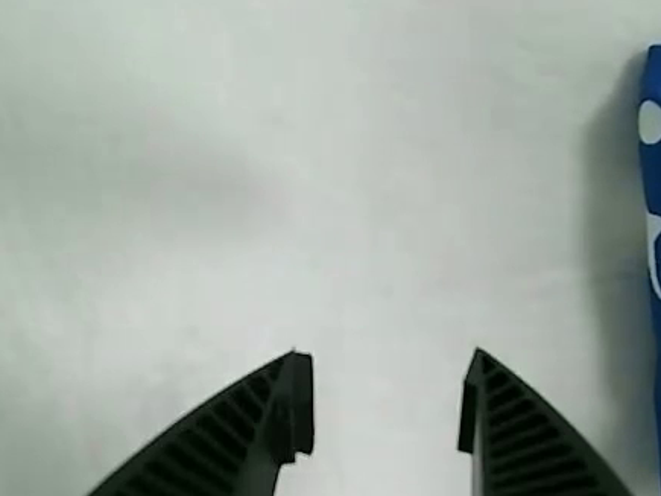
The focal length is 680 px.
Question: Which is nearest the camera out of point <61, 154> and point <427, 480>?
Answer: That would be point <61, 154>.

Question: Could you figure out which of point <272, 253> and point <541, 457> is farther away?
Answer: point <272, 253>

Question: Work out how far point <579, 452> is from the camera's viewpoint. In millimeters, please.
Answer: Estimated at 97 mm.

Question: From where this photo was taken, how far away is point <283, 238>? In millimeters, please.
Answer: I'd say 182 mm.

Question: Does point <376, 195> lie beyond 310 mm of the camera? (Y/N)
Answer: N

